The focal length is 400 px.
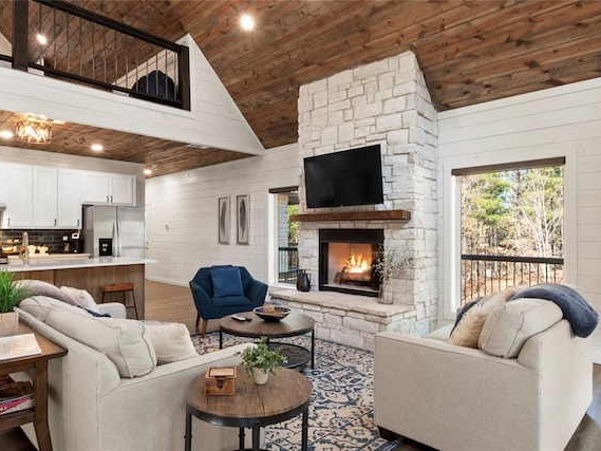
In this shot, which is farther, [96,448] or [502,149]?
[502,149]

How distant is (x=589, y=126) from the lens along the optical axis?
4007 millimetres

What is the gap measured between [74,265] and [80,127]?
173 centimetres

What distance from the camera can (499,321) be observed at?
2.08 meters

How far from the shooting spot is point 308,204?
18.2ft

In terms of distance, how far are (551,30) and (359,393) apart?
12.2 feet

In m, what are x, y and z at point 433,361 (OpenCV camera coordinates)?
(0.73, 0.75, 2.22)

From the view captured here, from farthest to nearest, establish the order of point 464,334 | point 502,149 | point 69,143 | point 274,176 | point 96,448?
point 274,176
point 69,143
point 502,149
point 464,334
point 96,448

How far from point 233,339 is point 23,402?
2.80m

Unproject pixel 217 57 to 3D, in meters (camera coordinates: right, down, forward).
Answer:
(-1.24, -2.49, 5.90)

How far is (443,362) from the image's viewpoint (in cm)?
219

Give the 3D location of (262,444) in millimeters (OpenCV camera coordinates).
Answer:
(-223, 1275, 2329)

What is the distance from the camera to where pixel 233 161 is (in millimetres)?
7770

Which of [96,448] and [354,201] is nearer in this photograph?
[96,448]

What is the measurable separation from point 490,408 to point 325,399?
135cm

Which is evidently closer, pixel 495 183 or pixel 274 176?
pixel 495 183

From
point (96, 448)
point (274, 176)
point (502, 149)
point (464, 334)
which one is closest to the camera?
point (96, 448)

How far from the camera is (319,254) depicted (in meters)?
5.65

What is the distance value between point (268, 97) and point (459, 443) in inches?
204

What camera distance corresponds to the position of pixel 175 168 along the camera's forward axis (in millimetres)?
8667

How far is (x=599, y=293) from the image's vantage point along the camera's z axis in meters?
3.95

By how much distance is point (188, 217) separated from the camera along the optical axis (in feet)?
29.5

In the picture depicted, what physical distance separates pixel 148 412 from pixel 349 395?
5.93 feet
